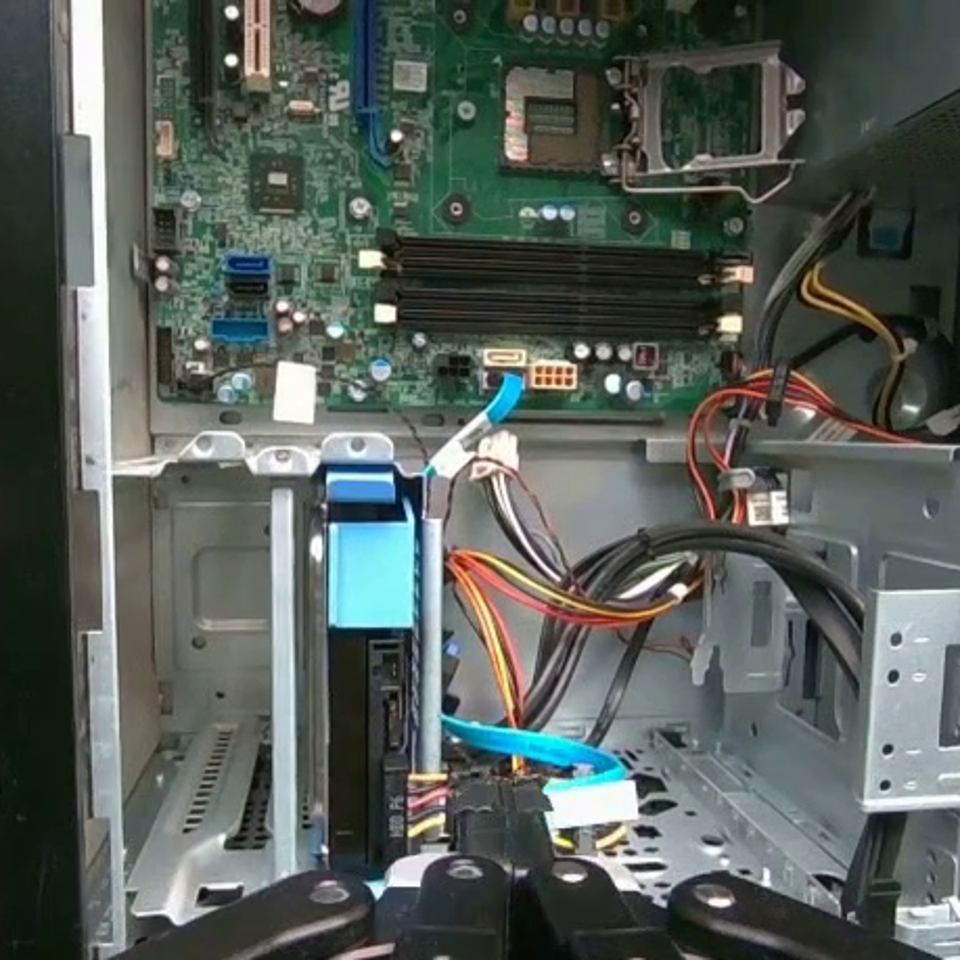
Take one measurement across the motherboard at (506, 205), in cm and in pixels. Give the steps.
Physical span ≈ 24.5 cm
Edges: (152, 203), (745, 208)
Apparent span = √((745 - 152)² + (208 - 203)²) = 593 px
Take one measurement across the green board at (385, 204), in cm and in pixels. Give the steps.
Physical span ≈ 24.2 cm
Edges: (153, 204), (741, 204)
Apparent span = 741 - 153 = 588 px
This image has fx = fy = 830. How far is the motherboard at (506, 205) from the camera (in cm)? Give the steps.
Distance = focal length × physical span / apparent span = 830 × 24.5 / 593 = 34.3 cm
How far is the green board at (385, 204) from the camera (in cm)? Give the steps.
Distance = focal length × physical span / apparent span = 830 × 24.2 / 588 = 34.2 cm
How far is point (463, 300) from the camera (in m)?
0.34
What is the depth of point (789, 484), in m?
0.32
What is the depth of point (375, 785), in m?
0.21
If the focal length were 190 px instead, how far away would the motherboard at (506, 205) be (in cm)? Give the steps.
Distance = focal length × physical span / apparent span = 190 × 24.5 / 593 = 7.8 cm
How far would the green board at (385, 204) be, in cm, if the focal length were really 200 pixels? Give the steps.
Distance = focal length × physical span / apparent span = 200 × 24.2 / 588 = 8.2 cm
